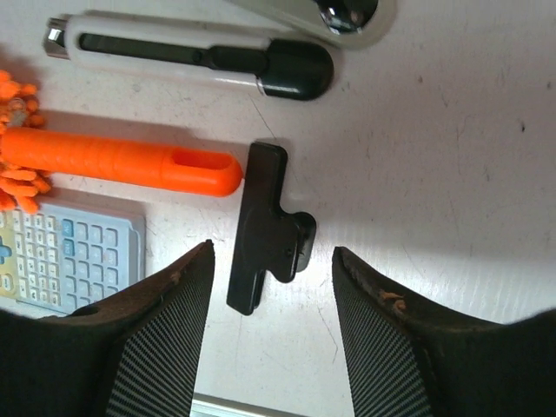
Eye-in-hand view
Prompt: What's the camera depth reading for the surface at 175,392?
Response: 3.8 in

Prompt: If I'm looking through this camera, how far away is the surface at 254,183?
Response: 7.4 in

Prompt: Measure the surface at 526,125 to the surface at 485,269, straight line.
Response: 2.9 in

Prompt: So which is further, the surface at 26,17 or the surface at 126,396?
Response: the surface at 26,17

Prompt: Need depth of the surface at 257,109 from the camera.
Response: 7.3 in

Prompt: Give me the range from the camera to the surface at 485,269.
Response: 7.0 in

Prompt: How far does the surface at 526,125 lie from the point of view of this shot?
Response: 6.2 in

